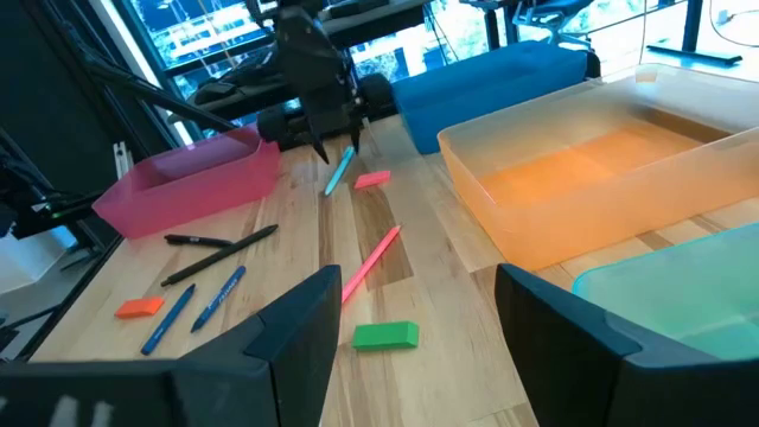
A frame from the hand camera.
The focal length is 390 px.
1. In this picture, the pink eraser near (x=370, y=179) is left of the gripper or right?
left
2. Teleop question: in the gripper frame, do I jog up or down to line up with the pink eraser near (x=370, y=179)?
down
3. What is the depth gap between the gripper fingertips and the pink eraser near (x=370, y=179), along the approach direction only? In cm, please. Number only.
40.4
